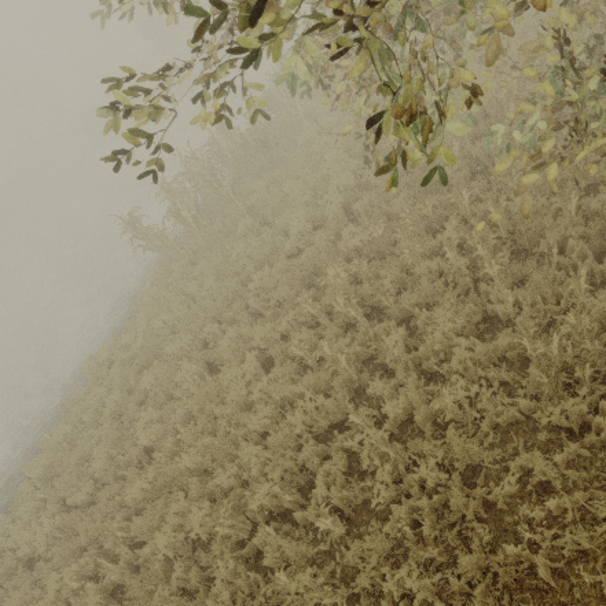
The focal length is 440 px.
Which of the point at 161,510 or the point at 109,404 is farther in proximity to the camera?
the point at 109,404

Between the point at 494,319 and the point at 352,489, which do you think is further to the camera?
the point at 494,319

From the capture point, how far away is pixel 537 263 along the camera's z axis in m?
6.49

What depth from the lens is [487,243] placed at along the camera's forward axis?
255 inches

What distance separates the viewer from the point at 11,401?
1566 cm

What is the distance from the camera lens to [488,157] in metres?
8.77

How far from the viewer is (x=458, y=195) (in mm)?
7498

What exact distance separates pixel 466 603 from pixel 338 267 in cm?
572

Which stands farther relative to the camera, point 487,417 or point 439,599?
point 487,417

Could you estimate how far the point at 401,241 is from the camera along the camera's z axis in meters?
7.80

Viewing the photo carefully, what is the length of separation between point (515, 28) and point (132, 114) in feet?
31.8

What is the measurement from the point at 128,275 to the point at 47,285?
8.71m

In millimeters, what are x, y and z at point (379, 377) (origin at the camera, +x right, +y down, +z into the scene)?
(1241, 1201, 6841)

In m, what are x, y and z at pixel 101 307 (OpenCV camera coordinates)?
(-7.13, 0.24, 16.25)

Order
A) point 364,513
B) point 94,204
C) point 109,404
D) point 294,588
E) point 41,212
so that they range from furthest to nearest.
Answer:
point 41,212 > point 94,204 > point 109,404 > point 364,513 > point 294,588

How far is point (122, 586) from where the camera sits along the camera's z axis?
282 inches

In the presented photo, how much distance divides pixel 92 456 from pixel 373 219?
7647mm

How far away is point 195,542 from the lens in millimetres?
6865

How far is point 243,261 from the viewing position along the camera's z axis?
1076 cm

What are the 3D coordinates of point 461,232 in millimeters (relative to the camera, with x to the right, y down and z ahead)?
(2514, -1078, 6916)

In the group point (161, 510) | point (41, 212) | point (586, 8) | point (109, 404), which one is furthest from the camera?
point (41, 212)

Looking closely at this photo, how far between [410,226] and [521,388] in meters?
4.04

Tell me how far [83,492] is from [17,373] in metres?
10.7
